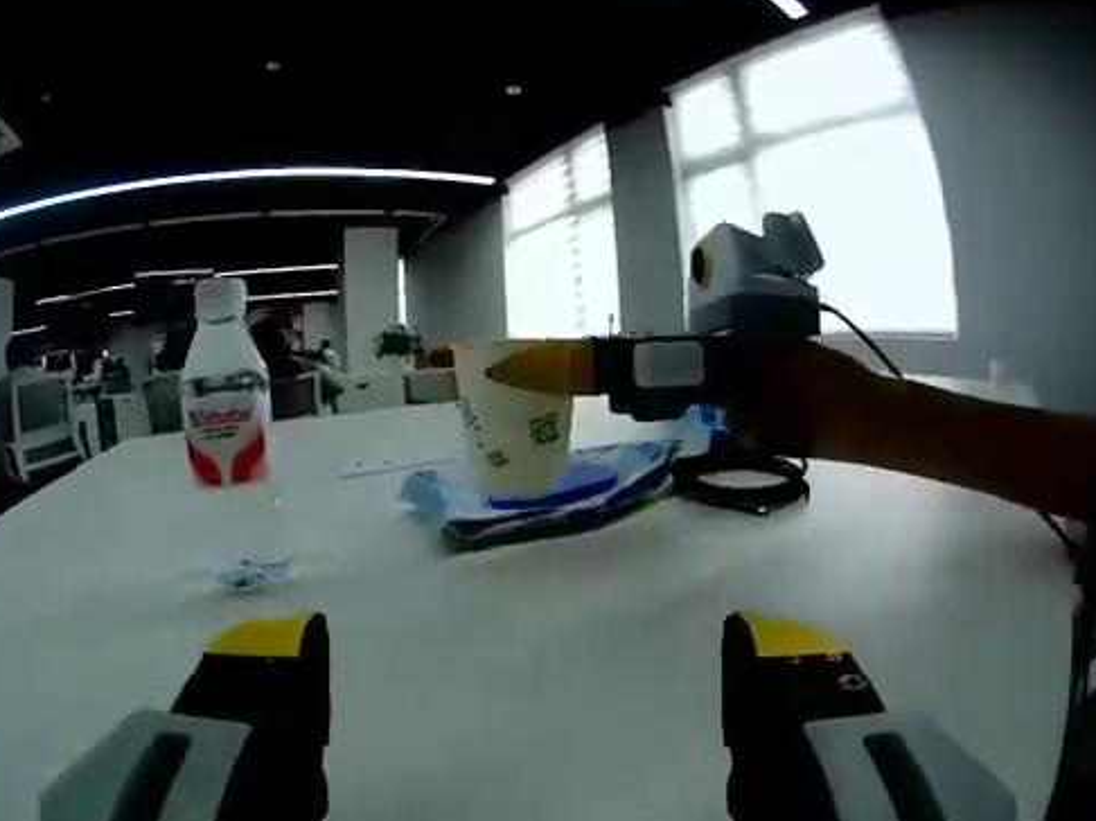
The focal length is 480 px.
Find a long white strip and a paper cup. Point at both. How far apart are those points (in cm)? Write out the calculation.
Long white strip: pixel (298, 170), depth ~ 364.5 cm
Paper cup: pixel (517, 429), depth ~ 24.1 cm
Gap in the image plane ~ 305.1 cm
Depth gap = 364.5 - 24.1 = 340.4 cm
Straight-line distance = sqrt(gap in the image plane**2 + depth gap**2) = sqrt(305.1**2 + 340.4**2) = 457.1 cm
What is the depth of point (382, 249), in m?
5.854
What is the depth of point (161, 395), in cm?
180.7
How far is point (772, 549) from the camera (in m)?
0.259
